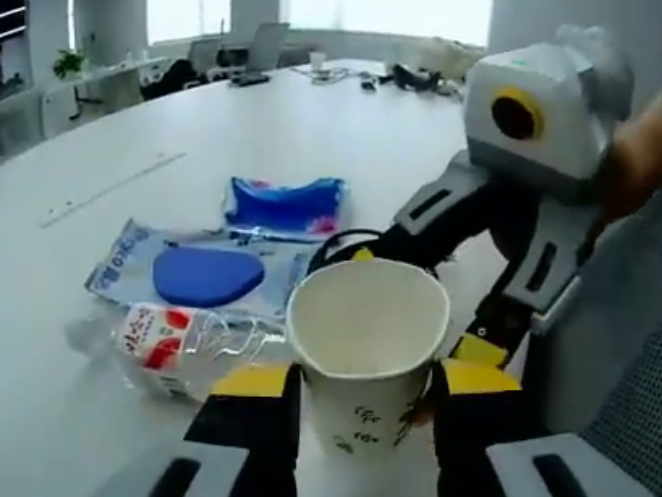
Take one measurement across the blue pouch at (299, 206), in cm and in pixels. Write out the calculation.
Real span ≈ 12.5 cm
Edge pixels: (227, 205), (339, 207)
Span in pixels = √((339 − 227)² + (207 − 205)²) = 112 px
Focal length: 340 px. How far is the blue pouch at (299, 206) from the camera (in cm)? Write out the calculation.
Distance = focal length × real span ÷ span in pixels = 340 × 12.5 ÷ 112 = 37.9 cm
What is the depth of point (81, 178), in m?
0.460
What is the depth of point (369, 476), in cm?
15.6
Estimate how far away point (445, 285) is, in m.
0.302
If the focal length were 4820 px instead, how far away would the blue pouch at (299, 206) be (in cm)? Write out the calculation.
Distance = focal length × real span ÷ span in pixels = 4820 × 12.5 ÷ 112 = 537.9 cm
